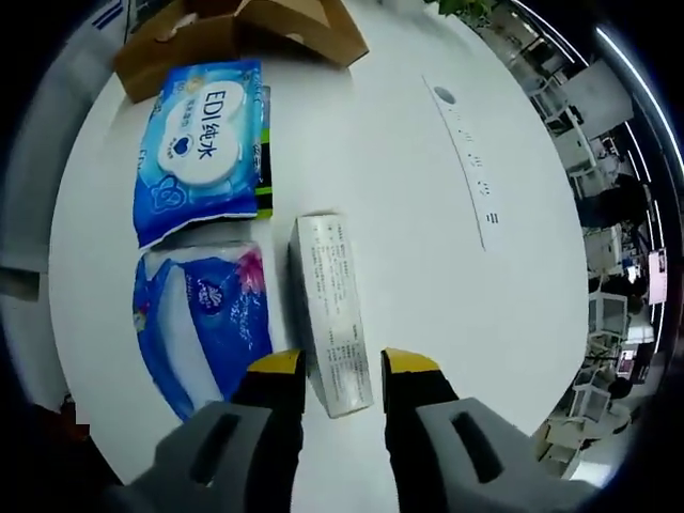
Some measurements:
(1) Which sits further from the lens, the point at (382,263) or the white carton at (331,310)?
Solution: point at (382,263)
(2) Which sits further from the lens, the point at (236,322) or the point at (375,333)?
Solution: point at (375,333)
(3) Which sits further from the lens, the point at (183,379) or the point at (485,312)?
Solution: point at (485,312)
